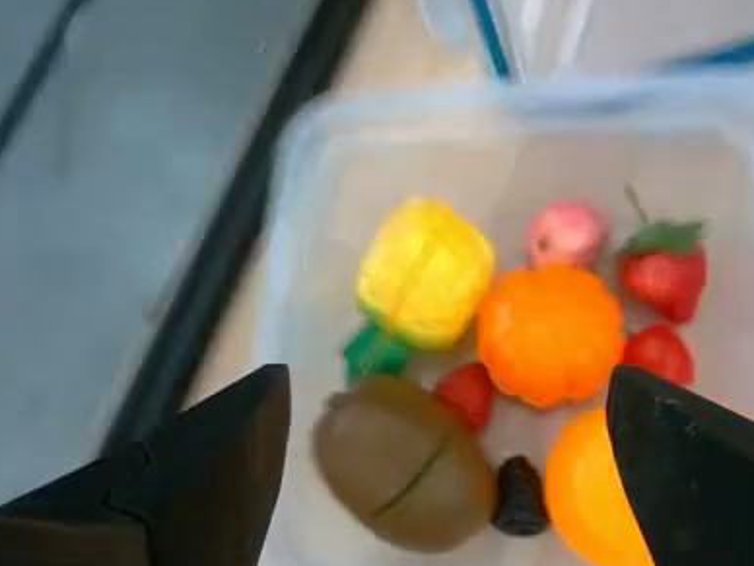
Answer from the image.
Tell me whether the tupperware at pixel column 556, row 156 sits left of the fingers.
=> No.
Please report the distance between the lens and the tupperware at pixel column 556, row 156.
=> Approx. 27.7 cm.
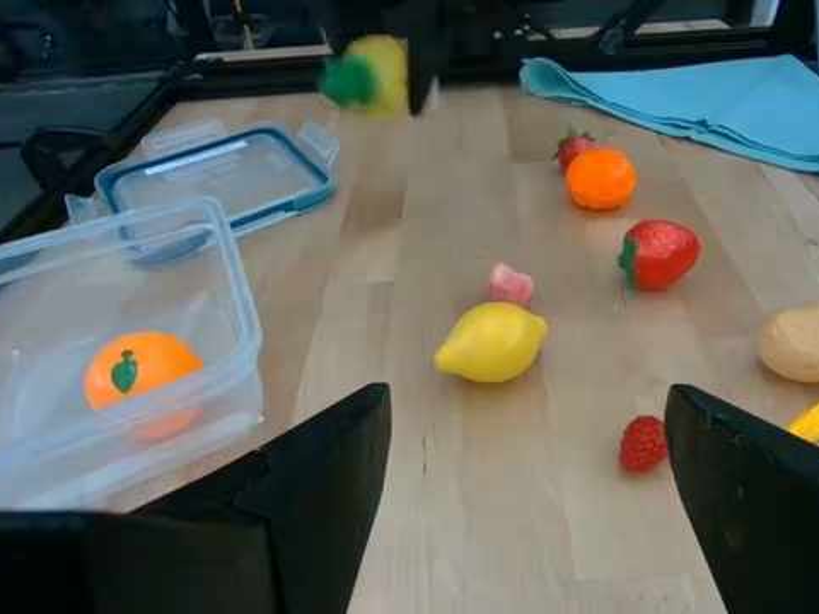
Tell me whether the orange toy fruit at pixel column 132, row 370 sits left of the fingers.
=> Yes.
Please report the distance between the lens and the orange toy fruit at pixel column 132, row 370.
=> Approx. 26.2 cm.
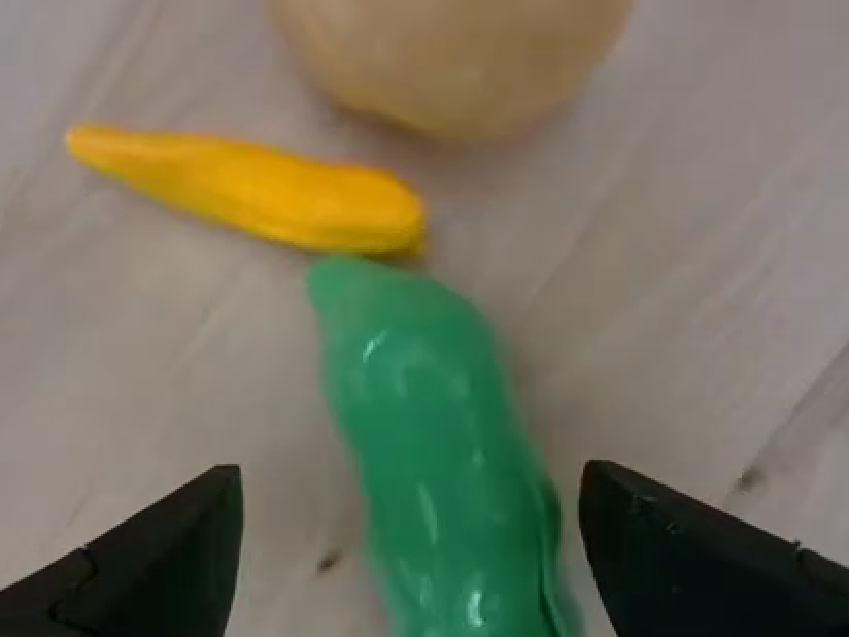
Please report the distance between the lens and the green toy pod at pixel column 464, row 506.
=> Approx. 9.6 cm.
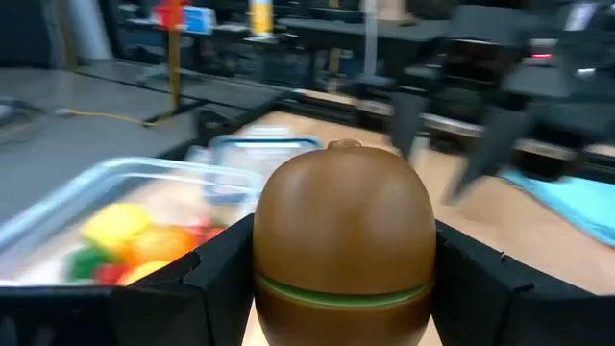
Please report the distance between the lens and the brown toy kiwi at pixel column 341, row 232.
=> Approx. 7.4 cm.
